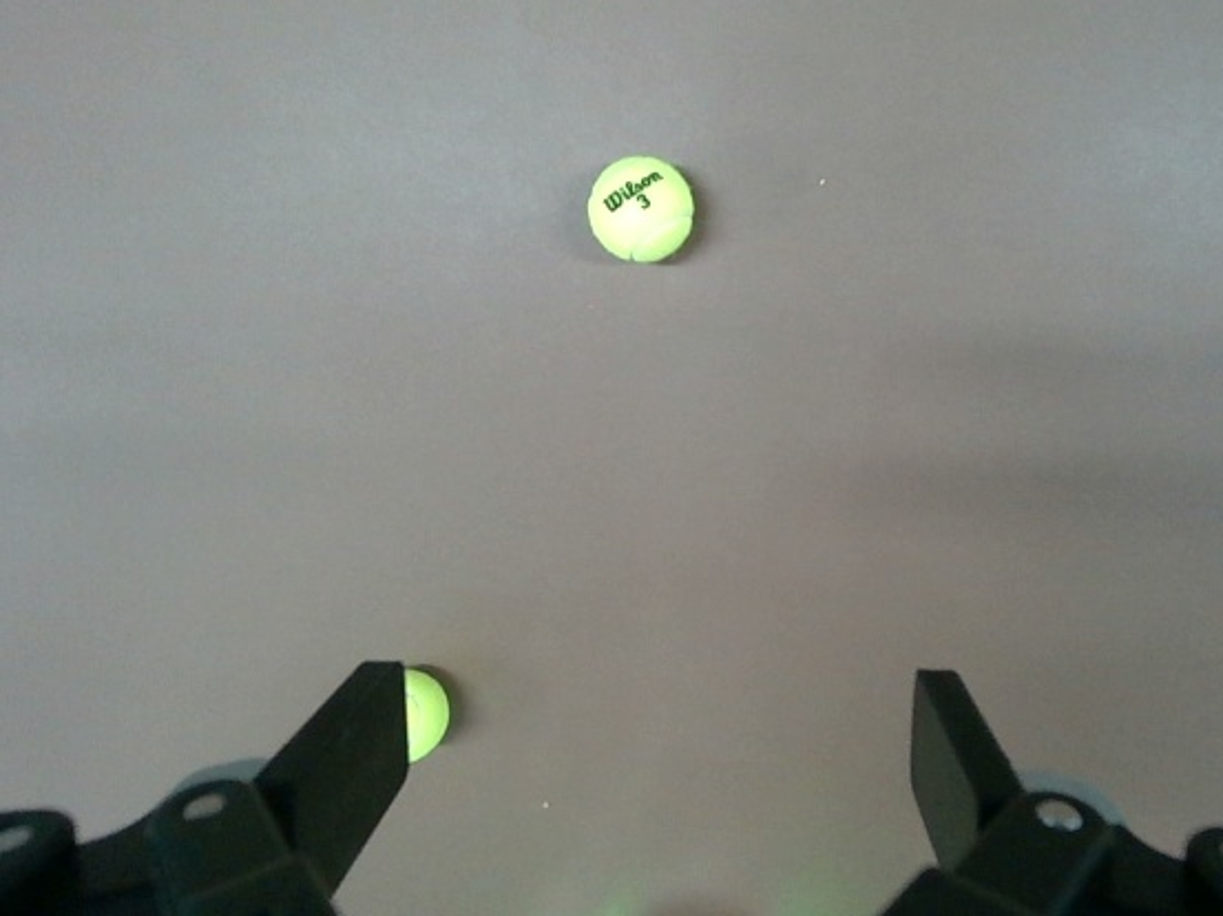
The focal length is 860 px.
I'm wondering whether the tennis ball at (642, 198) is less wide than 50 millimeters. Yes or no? No.
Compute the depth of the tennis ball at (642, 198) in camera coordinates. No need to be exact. Depth: 54 centimeters.
